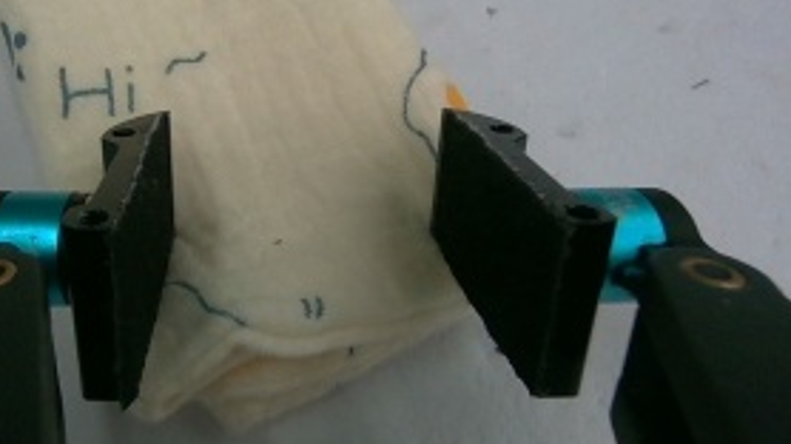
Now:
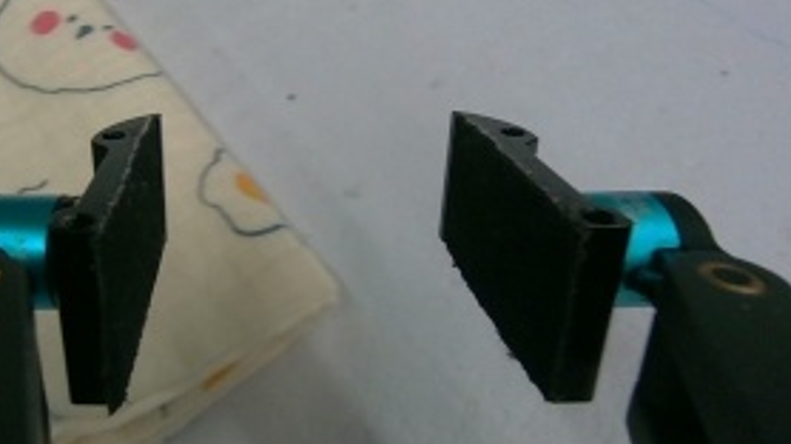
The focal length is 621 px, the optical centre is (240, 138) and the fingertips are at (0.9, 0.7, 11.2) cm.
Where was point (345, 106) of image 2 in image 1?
[557, 33]
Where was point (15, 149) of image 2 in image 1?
[168, 7]
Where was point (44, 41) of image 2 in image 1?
out of view
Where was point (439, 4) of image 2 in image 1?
out of view
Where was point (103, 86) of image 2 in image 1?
out of view
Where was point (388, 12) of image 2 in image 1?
out of view
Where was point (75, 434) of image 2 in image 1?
[253, 351]
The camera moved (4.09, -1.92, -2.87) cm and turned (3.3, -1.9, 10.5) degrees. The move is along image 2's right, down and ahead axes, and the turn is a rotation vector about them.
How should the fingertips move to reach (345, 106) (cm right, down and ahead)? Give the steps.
In image 1: (557, 33)
Lens distortion: small
With the camera's turn undone = (557, 33) rotated by (-3.3, 1.9, -10.5) degrees = (558, 10)
Disparity in x = 558 - 345 = 213 px
Pixels from centre = 558 - 240 = 318 px
Depth = (focal length * move right - pixels from centre * move ahead) / disparity = (621 * 4.09 - 318 * (-2.87)) / 213 = (2539.89 - (-912.66)) / 213 = 3452.55 / 213 = 16.2 cm
Right of the camera = (x - centre x) * depth / focal length = (345 - 240) * 16.2 / 621 = 2.7 cm
Down from the camera = (y - centre y) * depth / focal length = (106 - 138) * 16.2 / 621 = -0.8 cm
Offset = (right, down, depth) - fingertips = (2.7, -0.8, 16.2) - (0.9, 0.7, 11.2) = (1.8, -1.5, 5.0) cm
Is that point where the fingertips would close? no
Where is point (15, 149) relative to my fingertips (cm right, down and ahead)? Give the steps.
In image 1: (168, 7)
Lens distortion: small
With the camera's turn undone = (168, 7) rotated by (-3.3, 1.9, -10.5) degrees = (170, 57)
Disparity in x = 170 - 15 = 155 px
Pixels from centre = 170 - 240 = -70 px
Depth = (focal length * move right - pixels from centre * move ahead) / disparity = (621 * 4.09 - (-70) * (-2.87)) / 155 = (2539.89 - 200.9) / 155 = 2338.99 / 155 = 15.1 cm
Right of the camera = (x - centre x) * depth / focal length = (15 - 240) * 15.1 / 621 = -5.5 cm
Down from the camera = (y - centre y) * depth / focal length = (149 - 138) * 15.1 / 621 = 0.3 cm
Offset = (right, down, depth) - fingertips = (-5.5, 0.3, 15.1) - (0.9, 0.7, 11.2) = (-6.4, -0.4, 3.9) cm
Is that point where the fingertips would close? no
